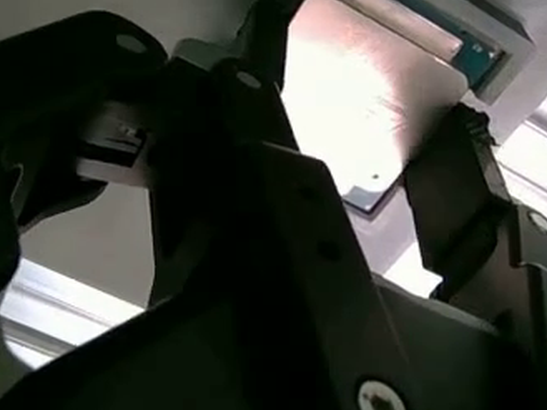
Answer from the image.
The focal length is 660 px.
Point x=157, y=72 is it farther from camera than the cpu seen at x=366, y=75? no
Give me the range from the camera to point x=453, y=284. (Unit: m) 0.123 m
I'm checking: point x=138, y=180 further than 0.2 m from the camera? no
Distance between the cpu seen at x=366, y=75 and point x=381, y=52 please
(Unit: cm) 0.6 cm
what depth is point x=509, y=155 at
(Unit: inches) 7.0 in
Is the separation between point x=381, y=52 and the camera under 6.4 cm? no
